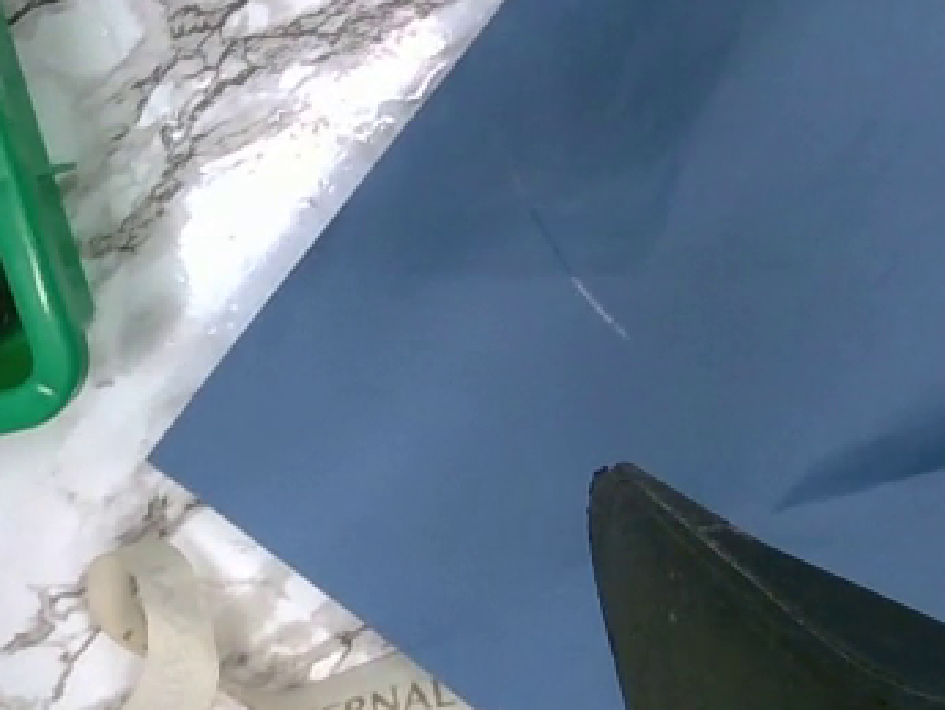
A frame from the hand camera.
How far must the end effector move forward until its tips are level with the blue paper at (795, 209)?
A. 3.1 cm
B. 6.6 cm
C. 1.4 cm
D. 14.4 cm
D.
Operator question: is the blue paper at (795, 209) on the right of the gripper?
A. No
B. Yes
B.
